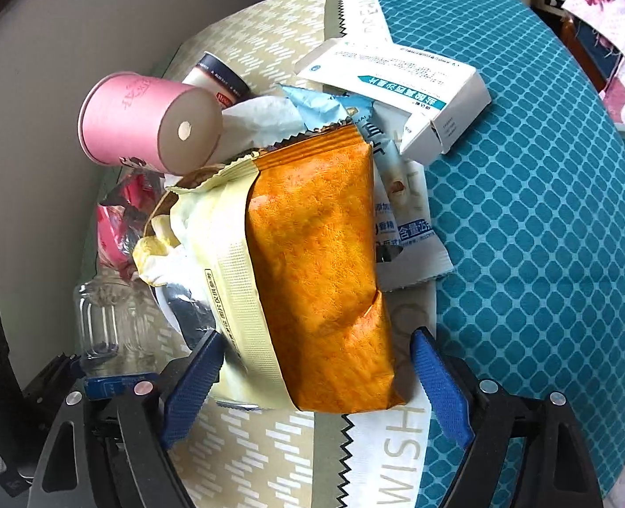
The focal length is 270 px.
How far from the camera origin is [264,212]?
95 millimetres

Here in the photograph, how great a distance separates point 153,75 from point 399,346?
0.57 m

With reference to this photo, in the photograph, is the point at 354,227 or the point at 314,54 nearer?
the point at 354,227

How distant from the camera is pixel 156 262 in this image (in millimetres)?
134

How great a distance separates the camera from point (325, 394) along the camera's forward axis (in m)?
0.11

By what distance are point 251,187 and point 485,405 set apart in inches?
4.39

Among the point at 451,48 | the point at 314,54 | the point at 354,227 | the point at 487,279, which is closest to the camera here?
the point at 354,227

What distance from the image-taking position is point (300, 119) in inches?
5.69

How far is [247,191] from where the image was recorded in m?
0.10

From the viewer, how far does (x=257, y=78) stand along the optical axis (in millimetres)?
220

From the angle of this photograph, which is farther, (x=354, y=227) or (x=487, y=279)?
(x=487, y=279)

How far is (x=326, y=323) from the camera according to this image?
0.10 m

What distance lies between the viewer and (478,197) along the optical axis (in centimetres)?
12.4

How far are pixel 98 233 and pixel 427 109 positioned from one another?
0.24 meters

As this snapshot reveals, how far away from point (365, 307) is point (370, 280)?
0.41 inches

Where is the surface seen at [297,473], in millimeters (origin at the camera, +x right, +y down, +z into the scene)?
(-10, 131, 123)

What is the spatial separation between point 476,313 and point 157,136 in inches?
7.13

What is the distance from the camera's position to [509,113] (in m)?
0.12

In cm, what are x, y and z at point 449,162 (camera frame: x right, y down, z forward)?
(7.8, -5.3, 13.5)

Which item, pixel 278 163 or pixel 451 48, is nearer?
pixel 278 163

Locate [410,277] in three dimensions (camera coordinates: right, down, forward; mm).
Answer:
(44, 10, 116)

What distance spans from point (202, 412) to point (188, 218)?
136 millimetres

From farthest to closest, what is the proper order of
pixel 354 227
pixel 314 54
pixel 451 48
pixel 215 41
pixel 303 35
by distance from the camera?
1. pixel 215 41
2. pixel 303 35
3. pixel 314 54
4. pixel 451 48
5. pixel 354 227
